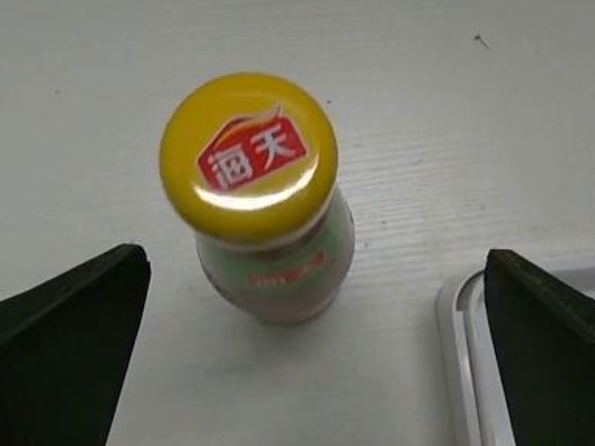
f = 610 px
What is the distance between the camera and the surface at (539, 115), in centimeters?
Approximately 30.8 centimeters.

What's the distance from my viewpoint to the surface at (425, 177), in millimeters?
303 millimeters from the camera.

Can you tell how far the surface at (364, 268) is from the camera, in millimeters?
Depth: 295 millimeters.

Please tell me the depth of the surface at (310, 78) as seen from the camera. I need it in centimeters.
About 31.4 centimeters from the camera.

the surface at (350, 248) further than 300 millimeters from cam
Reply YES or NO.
NO

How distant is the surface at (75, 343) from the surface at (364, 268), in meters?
Estimated: 0.194 meters.

